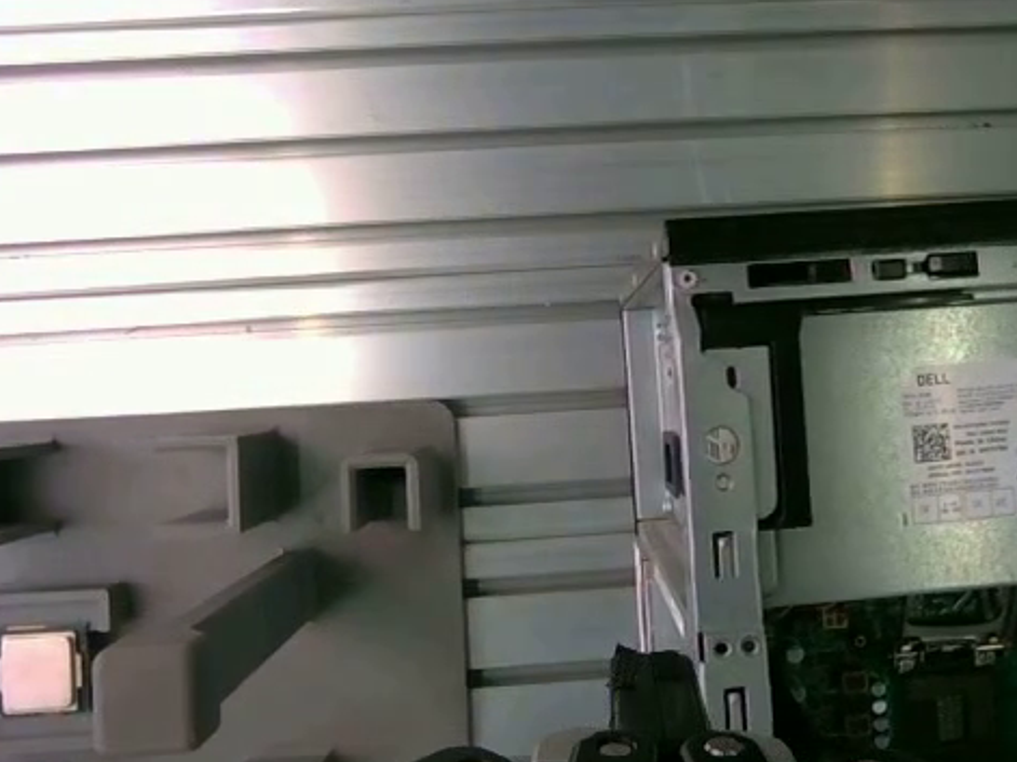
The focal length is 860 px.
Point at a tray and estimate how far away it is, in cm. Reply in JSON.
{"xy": [346, 689], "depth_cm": 36.6}
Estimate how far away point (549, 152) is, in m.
0.385
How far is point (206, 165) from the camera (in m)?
0.378
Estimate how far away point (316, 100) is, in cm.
38.1
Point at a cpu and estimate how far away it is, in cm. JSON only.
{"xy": [39, 672], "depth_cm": 34.7}
